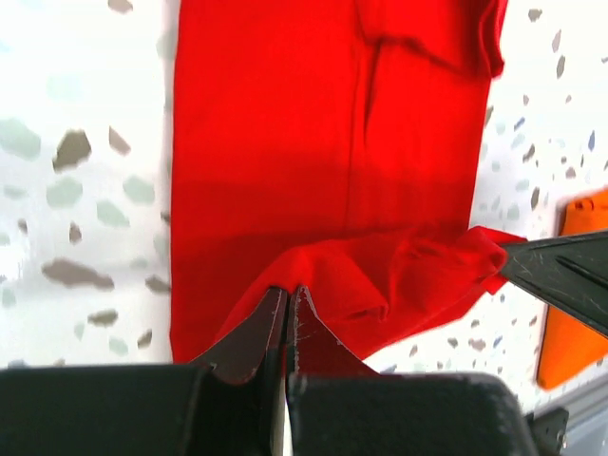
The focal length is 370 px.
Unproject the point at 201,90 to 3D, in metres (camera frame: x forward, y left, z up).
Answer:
(0.184, 0.054, 0.070)

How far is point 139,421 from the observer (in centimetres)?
3.1

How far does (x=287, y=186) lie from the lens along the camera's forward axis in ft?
0.709

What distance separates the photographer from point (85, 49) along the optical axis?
0.528 feet

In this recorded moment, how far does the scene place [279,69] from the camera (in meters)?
0.198

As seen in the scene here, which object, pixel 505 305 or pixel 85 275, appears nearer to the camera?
pixel 85 275

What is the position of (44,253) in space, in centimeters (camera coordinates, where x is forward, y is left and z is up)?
(17.0, 12.4, -1.0)

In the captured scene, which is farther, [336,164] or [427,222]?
[427,222]

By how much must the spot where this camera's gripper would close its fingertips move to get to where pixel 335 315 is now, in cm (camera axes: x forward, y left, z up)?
(1.4, -1.9, -1.3)

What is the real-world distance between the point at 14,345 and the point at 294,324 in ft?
0.512

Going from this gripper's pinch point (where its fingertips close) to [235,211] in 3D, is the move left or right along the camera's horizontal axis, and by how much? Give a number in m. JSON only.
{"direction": "left", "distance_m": 0.033}

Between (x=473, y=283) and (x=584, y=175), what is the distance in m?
0.278

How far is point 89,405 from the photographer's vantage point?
31 mm

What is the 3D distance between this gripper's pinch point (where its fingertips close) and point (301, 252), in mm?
17

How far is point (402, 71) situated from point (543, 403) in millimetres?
461

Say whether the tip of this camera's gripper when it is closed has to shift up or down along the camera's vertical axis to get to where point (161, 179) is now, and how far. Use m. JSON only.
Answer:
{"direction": "up", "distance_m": 0.051}

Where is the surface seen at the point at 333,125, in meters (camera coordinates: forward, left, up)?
(0.223, -0.014, 0.063)

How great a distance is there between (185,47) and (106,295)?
5.11 inches

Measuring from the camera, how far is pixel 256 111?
198mm

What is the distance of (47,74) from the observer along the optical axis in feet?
0.514

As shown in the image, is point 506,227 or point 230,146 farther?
point 506,227

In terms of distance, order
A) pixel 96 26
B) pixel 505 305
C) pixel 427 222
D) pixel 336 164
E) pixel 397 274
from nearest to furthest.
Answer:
1. pixel 96 26
2. pixel 397 274
3. pixel 336 164
4. pixel 427 222
5. pixel 505 305

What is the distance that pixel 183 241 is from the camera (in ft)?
0.644

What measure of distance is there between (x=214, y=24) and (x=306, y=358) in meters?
0.170

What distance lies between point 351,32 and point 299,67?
0.042 meters

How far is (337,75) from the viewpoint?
0.217 m

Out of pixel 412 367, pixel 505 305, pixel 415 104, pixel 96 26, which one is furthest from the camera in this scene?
pixel 505 305
